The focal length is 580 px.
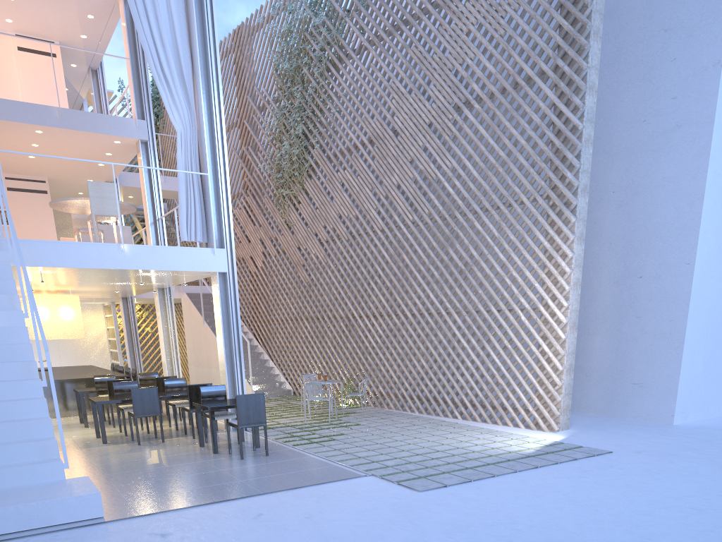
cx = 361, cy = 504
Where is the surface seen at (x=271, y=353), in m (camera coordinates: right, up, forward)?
(-1.15, 1.95, 7.48)

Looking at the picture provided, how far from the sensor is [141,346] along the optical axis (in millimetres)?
9608

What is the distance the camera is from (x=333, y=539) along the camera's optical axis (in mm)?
2339

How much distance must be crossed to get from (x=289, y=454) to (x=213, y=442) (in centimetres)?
53

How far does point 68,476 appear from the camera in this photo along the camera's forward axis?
3.43 metres

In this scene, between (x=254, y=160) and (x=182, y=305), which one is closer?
(x=254, y=160)

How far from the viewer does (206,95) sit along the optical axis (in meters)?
4.15

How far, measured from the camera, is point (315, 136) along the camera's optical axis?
238 inches

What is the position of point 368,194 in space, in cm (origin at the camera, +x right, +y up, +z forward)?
(7, 295, 552)

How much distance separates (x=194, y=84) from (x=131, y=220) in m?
5.72

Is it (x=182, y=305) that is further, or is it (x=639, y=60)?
(x=182, y=305)

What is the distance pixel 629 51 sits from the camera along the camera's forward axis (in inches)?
176

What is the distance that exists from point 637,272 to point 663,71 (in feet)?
4.52

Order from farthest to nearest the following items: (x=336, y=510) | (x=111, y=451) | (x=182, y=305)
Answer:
(x=182, y=305), (x=111, y=451), (x=336, y=510)

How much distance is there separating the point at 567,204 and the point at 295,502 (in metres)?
3.03

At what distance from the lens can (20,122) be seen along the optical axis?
503cm

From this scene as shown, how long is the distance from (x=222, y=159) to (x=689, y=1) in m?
3.46

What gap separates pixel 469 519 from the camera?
2.55 meters

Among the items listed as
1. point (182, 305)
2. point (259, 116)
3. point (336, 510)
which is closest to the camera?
point (336, 510)

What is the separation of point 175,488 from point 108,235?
347 cm

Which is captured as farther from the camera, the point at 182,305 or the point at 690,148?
the point at 182,305

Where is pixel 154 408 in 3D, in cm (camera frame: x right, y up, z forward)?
(-153, 71, 429)

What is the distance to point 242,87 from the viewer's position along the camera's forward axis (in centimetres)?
692
